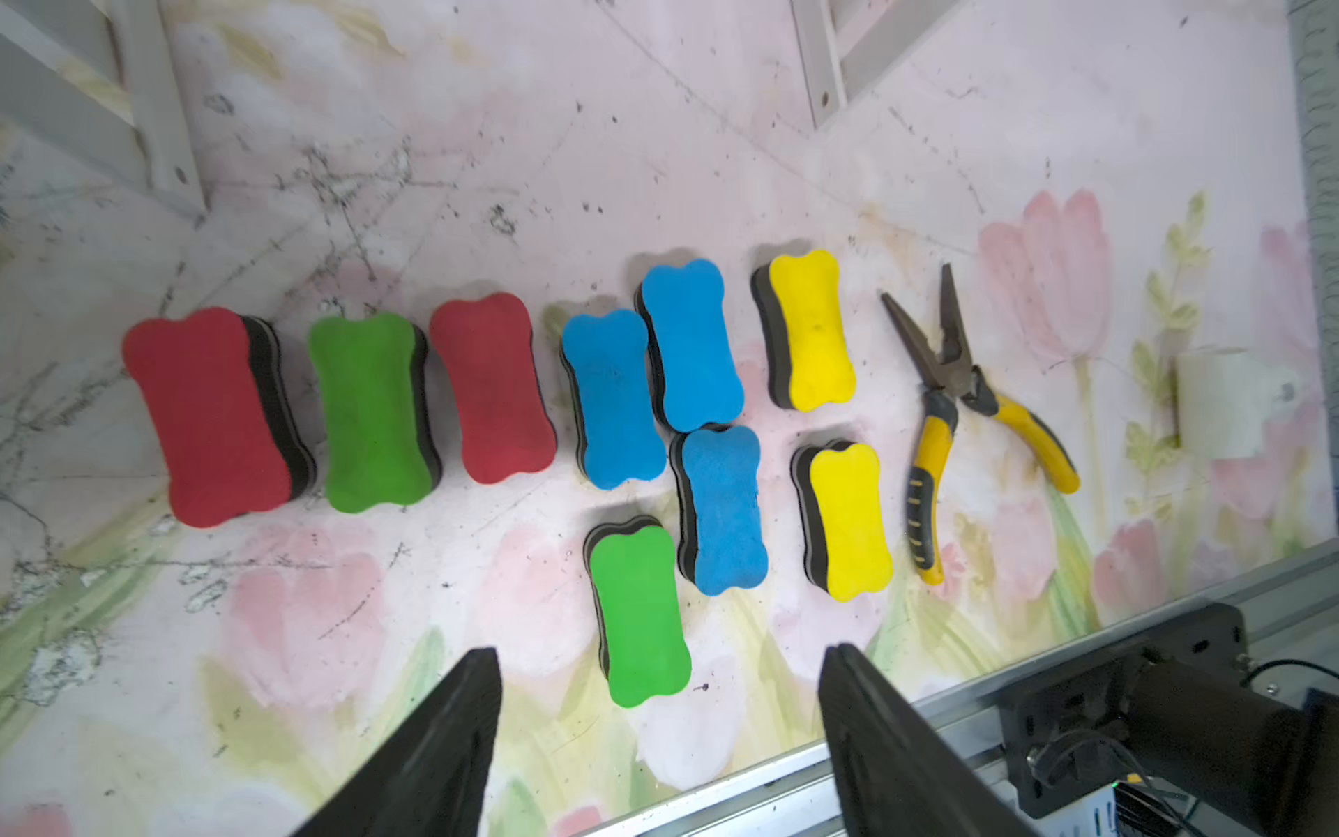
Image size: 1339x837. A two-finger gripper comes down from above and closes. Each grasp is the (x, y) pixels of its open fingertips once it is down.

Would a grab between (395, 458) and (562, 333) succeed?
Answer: No

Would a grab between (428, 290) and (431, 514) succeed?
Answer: Yes

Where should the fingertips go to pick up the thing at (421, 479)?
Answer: [[414, 295], [455, 508]]

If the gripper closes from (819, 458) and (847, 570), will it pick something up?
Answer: No

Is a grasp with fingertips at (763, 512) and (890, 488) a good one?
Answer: Yes

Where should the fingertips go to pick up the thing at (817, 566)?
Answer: [[766, 511], [893, 511]]

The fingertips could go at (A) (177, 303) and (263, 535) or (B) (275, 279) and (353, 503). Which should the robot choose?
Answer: A

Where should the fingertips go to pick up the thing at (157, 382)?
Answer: [[214, 300], [280, 527]]

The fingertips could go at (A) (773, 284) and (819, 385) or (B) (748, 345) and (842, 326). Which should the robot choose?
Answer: B

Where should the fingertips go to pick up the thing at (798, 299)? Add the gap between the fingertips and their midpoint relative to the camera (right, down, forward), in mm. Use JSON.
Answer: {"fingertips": [[729, 338], [855, 323]], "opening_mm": 72, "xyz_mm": [68, -37, 240]}

